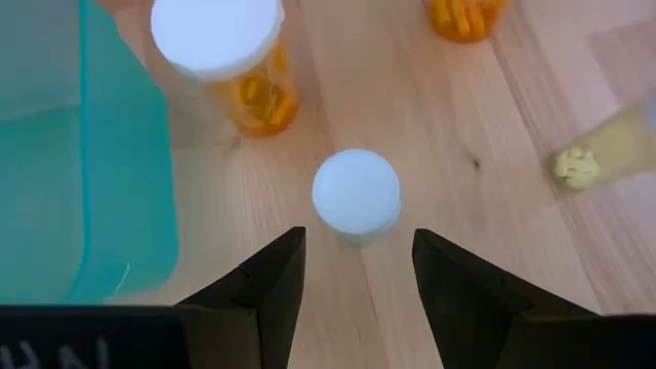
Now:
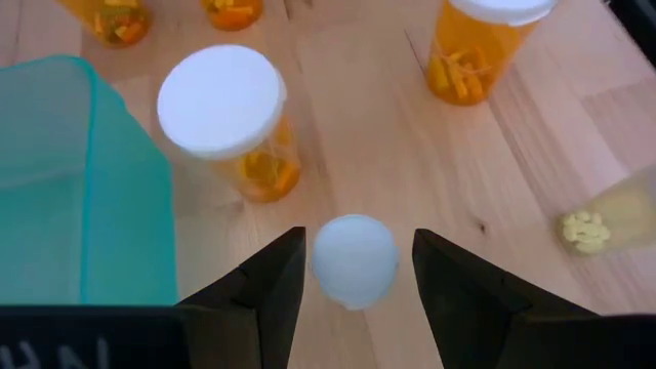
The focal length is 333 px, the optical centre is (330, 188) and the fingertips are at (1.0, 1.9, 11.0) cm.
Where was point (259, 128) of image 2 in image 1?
[256, 47]
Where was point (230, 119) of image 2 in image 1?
[225, 37]
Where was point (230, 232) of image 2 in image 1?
[226, 171]
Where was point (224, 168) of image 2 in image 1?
[219, 92]
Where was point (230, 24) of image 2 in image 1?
out of view
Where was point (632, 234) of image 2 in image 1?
[622, 168]
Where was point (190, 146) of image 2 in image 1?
[184, 63]
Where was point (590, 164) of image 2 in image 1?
[587, 102]
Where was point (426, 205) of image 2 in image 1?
[423, 142]
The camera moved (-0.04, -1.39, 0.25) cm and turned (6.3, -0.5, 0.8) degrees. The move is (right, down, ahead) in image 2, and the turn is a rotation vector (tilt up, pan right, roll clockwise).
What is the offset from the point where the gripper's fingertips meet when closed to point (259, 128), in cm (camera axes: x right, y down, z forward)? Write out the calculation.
In image 1: (256, 47)
Lens distortion: small
Without the rotation = (256, 47) rotated by (-6.3, 0.5, -0.8) degrees = (260, 90)
Disparity in y = 90 - 128 = -38 px
Pixels from centre = 90 - 188 = -98 px
Depth = (focal length * move down - pixels from centre * move ahead) / disparity = (333 * (-1.39) - (-98) * 0.25) / (-38) = (-462.87 - (-24.5)) / (-38) = -438.37 / (-38) = 11.5 cm
Right of the camera = (x - centre x) * depth / focal length = (259 - 330) * 11.5 / 333 = -2.5 cm
Down from the camera = (y - centre y) * depth / focal length = (128 - 188) * 11.5 / 333 = -2.1 cm
From the fingertips = (right, down, depth) - fingertips = (-2.5, -2.1, 11.5) - (1.0, 1.9, 11.0) = (-3.5, -4.0, 0.5) cm
Between the fingers? no
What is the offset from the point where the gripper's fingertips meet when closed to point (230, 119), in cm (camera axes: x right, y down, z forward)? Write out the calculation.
In image 1: (225, 37)
Lens distortion: small
Without the rotation = (225, 37) rotated by (-6.3, 0.5, -0.8) degrees = (231, 81)
Disparity in y = 81 - 119 = -38 px
Pixels from centre = 81 - 188 = -107 px
Depth = (focal length * move down - pixels from centre * move ahead) / disparity = (333 * (-1.39) - (-107) * 0.25) / (-38) = (-462.87 - (-26.75)) / (-38) = -436.12 / (-38) = 11.5 cm
Right of the camera = (x - centre x) * depth / focal length = (230 - 330) * 11.5 / 333 = -3.5 cm
Down from the camera = (y - centre y) * depth / focal length = (119 - 188) * 11.5 / 333 = -2.4 cm
From the fingertips = (right, down, depth) - fingertips = (-3.5, -2.4, 11.5) - (1.0, 1.9, 11.0) = (-4.5, -4.3, 0.5) cm
Between the fingers? no
